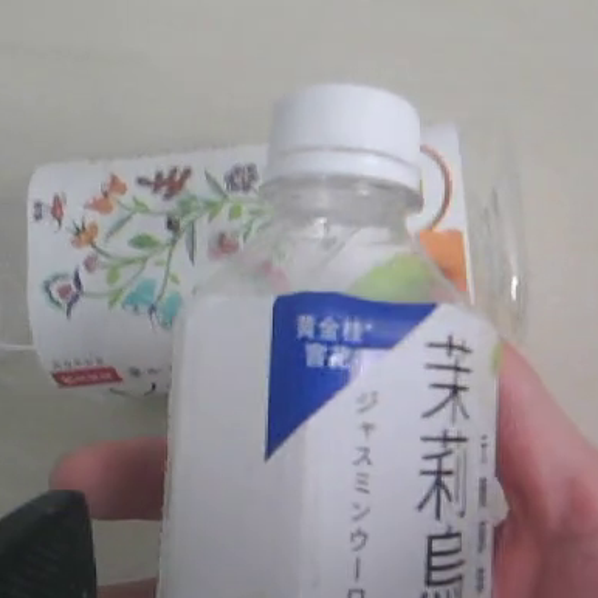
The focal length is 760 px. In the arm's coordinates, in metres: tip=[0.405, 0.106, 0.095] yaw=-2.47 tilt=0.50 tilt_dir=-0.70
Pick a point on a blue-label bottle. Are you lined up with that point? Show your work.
Blue-label bottle: pixel (350, 460)
Spot straight below the gripper: (402, 550)
Error right in the image ≈ -0.006 m
Error up in the image ≈ 0.014 m
Image right, in the arm's axes = (cos(yaw), sin(yaw)) = (cos(-2.47), sin(-2.47)) = (-0.783, -0.622)
Image up, in the arm's axes = (-sin(yaw), cos(yaw)) = (0.622, -0.783)
Move = error right * image right + error up * image up = -0.006 * (-0.783, -0.622) + 0.014 * (0.622, -0.783) = (0.013, -0.007) m
New position = tip + move = (0.405, 0.106) + (0.013, -0.007) = (0.418, 0.099) m
Length of the move = sqrt(0.013^2 + (-0.007)^2) = 0.015 m
Lined up (within 0.02 m)? 0.015 < 0.02, so yes
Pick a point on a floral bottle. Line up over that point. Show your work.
Floral bottle: pixel (134, 257)
Spot straight below the gripper: (402, 550)
Error right in the image ≈ -0.074 m
Error up in the image ≈ 0.061 m
Image right, in the arm's axes = (cos(yaw), sin(yaw)) = (cos(-2.47), sin(-2.47)) = (-0.783, -0.622)
Image up, in the arm's axes = (-sin(yaw), cos(yaw)) = (0.622, -0.783)
Move = error right * image right + error up * image up = -0.074 * (-0.783, -0.622) + 0.061 * (0.622, -0.783) = (0.096, -0.002) m
New position = tip + move = (0.405, 0.106) + (0.096, -0.002) = (0.501, 0.104) m
Length of the move = sqrt(0.096^2 + (-0.002)^2) = 0.096 m
Lined up to begin with (within 0.02 m)? 0.096 >= 0.02, so no
